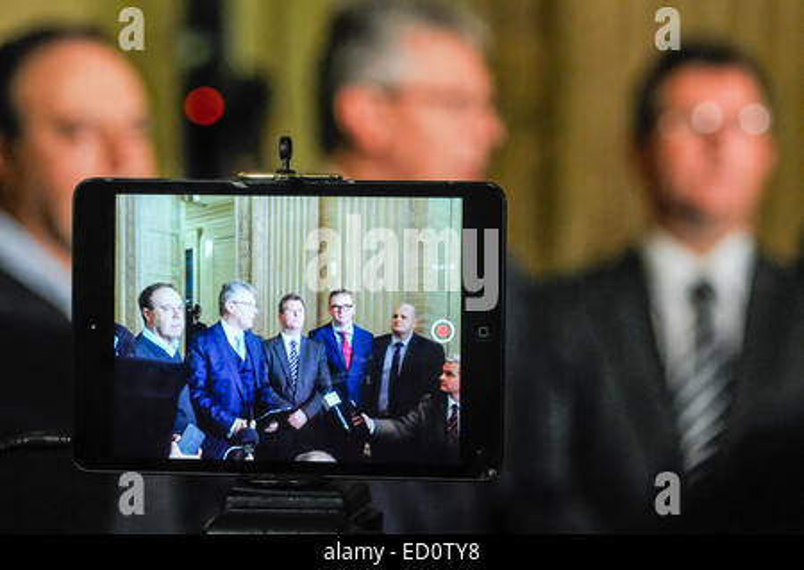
Query: What would the black tablet bezel measure tip to tip (meters)? Round it.
Result: Roughly 0.20 m at its longest.
Query: Give me the range from the camera to the black tablet bezel. (Unit: meters) Round it.
Result: Somewhere near 0.71 m.
